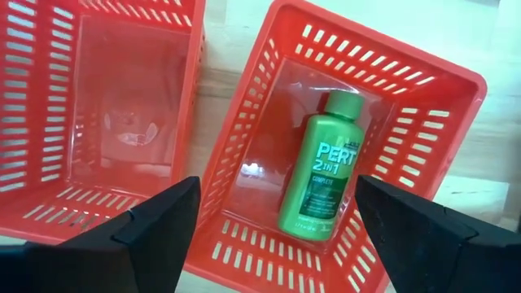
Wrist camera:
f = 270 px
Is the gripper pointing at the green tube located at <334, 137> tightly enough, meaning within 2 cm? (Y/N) N
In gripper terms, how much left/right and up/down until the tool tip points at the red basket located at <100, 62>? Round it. left 12 cm / up 5 cm
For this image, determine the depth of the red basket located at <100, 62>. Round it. about 19 cm
